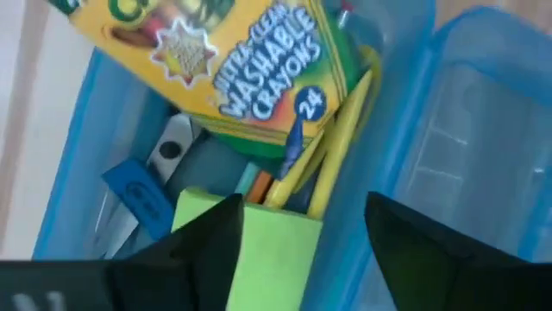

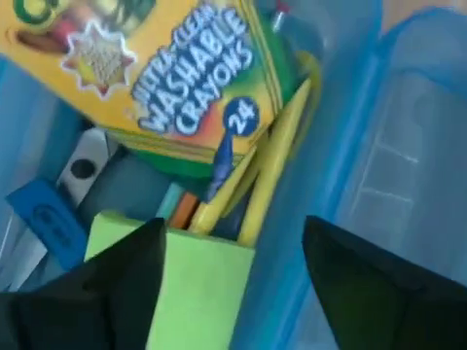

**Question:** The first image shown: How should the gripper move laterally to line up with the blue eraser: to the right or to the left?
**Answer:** left

